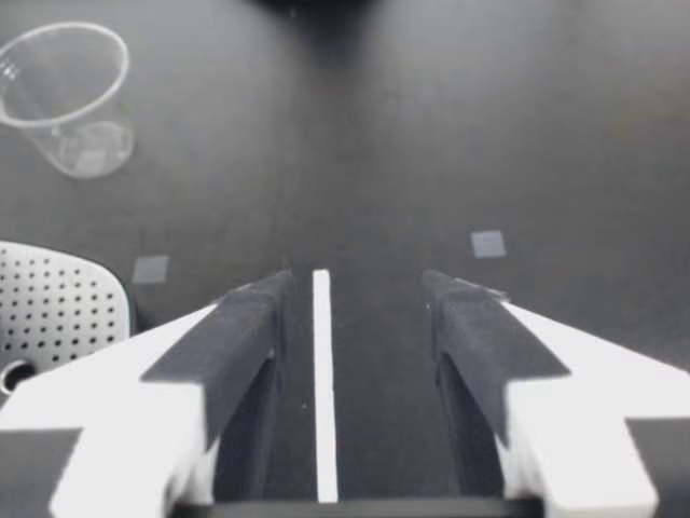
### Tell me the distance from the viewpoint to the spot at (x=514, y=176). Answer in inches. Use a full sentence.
Along the camera's viewing axis, the spot at (x=514, y=176) is 17.4 in out.

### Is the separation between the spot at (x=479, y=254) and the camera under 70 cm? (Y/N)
Y

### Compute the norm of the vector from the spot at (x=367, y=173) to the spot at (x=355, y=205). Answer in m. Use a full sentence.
The direct distance between the spot at (x=367, y=173) and the spot at (x=355, y=205) works out to 0.027 m.

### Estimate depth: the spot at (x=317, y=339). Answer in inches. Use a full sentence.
The spot at (x=317, y=339) has a depth from the camera of 15.2 in.

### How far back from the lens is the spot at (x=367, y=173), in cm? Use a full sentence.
Looking through the camera, the spot at (x=367, y=173) is about 44.7 cm away.

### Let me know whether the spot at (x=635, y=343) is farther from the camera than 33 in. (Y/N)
N

